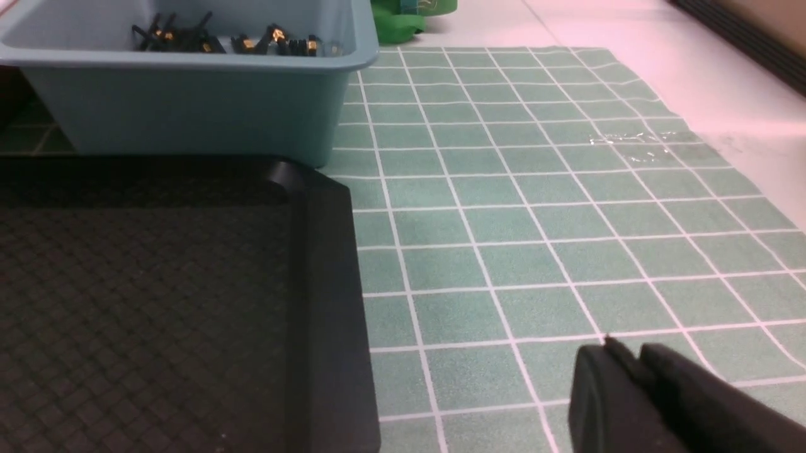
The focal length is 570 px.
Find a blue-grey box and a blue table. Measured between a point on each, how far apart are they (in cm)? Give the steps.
Blue-grey box: at (189, 107), depth ≈ 36.5 cm
Blue table: at (535, 221), depth ≈ 38.8 cm
Difference across the image ≈ 23.6 cm
Depth difference = 38.8 − 36.5 = 2.3 cm
Straight-line distance = √(difference across the image² + depth difference²) = √(23.6² + 2.3²) = 23.7 cm
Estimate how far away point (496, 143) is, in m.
0.466
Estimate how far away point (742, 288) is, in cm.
35.2
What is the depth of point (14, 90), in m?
0.435
